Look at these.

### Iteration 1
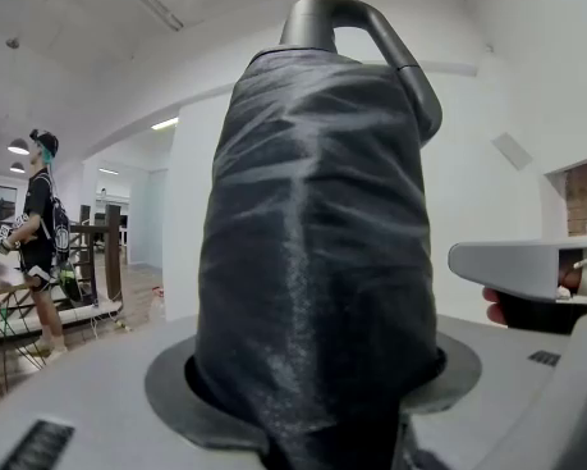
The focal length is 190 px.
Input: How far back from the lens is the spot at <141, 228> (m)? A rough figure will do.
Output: Around 4.01 metres.
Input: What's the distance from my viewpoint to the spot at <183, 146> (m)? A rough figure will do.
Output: 1.44 metres or so.
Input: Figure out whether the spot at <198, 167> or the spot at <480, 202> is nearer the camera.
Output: The spot at <480, 202> is the nearer one.
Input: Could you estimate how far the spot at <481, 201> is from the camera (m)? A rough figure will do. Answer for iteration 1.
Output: Maybe 0.73 metres.

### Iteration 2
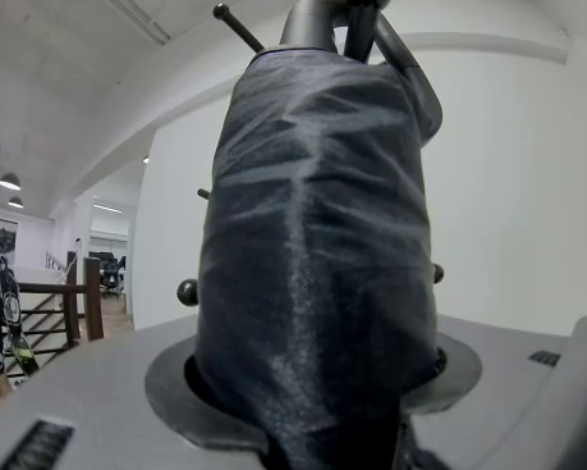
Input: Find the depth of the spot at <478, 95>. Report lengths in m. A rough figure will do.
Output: Roughly 0.37 metres from the viewpoint.

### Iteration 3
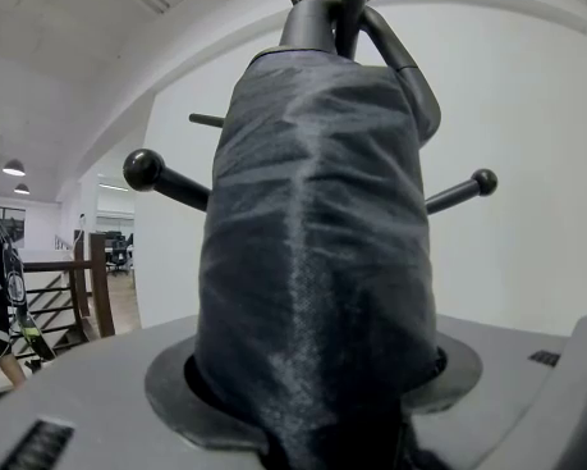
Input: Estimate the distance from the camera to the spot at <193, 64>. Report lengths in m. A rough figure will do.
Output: Close to 0.75 metres.
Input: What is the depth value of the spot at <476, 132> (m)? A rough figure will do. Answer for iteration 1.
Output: 0.70 metres, roughly.
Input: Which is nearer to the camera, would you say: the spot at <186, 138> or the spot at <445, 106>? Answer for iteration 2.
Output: The spot at <445, 106>, I think.
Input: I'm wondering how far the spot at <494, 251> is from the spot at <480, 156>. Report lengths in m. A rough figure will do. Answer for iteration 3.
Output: About 0.24 metres, straight-line.
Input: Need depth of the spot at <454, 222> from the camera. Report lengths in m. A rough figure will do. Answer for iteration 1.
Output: Somewhere near 0.79 metres.
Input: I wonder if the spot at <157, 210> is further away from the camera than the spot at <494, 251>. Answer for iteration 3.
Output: yes
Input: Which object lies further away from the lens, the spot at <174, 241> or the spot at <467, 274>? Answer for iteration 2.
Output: Looks like the spot at <174, 241>.
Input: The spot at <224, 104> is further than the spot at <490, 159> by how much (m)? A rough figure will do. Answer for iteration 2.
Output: Approximately 0.44 metres.
